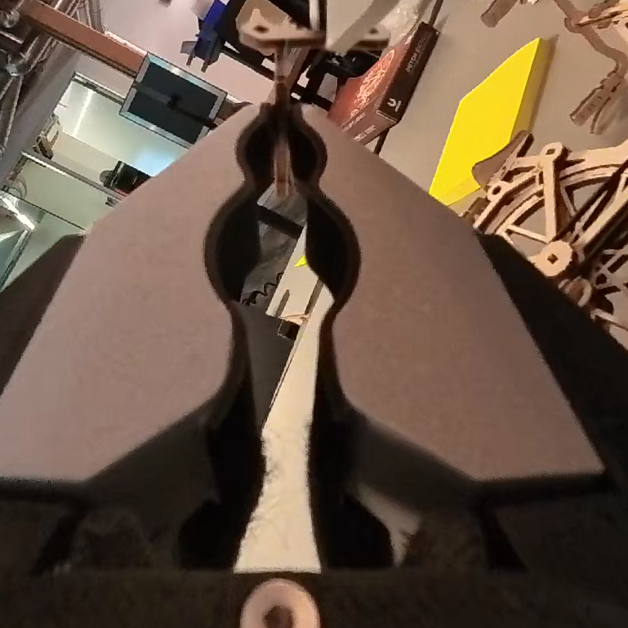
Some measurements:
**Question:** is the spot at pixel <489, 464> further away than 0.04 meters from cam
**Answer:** Yes

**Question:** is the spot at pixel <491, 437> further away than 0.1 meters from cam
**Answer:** No

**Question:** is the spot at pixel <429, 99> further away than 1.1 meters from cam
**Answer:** No

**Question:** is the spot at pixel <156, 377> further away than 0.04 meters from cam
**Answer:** Yes

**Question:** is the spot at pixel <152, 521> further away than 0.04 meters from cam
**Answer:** Yes

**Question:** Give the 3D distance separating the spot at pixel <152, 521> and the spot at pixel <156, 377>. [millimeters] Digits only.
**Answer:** 14

